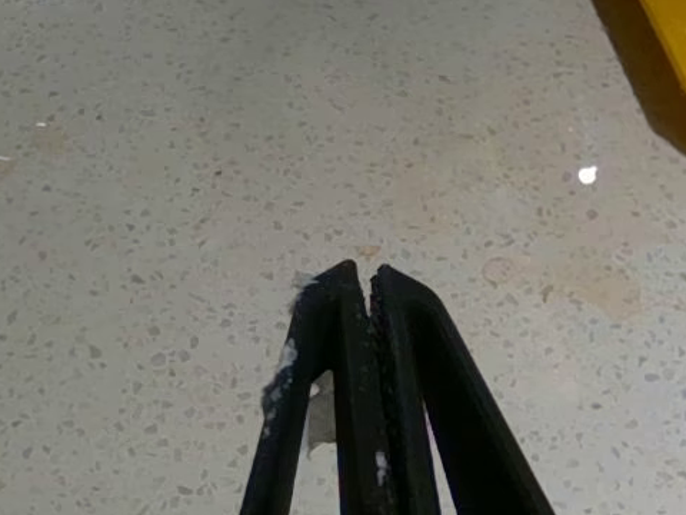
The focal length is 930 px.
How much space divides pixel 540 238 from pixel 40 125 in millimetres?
201

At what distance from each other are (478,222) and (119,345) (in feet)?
0.459

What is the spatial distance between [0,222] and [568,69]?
238 millimetres

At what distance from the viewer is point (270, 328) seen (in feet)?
1.051

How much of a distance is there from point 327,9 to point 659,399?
216 mm

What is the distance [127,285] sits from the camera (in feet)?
1.074

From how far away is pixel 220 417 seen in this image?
0.301 metres

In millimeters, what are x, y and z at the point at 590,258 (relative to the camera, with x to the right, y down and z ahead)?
(89, 1, 344)

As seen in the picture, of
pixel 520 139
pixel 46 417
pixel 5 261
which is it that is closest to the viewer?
pixel 46 417

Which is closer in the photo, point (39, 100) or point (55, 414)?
point (55, 414)

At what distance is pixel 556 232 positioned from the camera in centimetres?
35.0

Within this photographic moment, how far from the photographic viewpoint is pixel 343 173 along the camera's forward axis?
361 mm

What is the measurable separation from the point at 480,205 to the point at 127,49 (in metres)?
0.164

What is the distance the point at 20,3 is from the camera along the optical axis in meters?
0.407

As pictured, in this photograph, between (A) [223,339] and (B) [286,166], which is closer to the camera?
(A) [223,339]

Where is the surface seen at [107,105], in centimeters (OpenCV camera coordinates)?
(-9.7, -6.2, 37.5)

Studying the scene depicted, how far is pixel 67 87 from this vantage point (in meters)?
0.380

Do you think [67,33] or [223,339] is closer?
[223,339]

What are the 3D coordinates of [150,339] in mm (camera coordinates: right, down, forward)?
(-68, 28, 316)

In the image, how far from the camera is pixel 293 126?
1.223 feet

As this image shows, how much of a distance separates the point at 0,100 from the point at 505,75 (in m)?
0.208

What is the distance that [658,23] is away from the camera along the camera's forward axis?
37.6 cm

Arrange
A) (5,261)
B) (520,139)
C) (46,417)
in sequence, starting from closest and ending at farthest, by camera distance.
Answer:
(46,417)
(5,261)
(520,139)
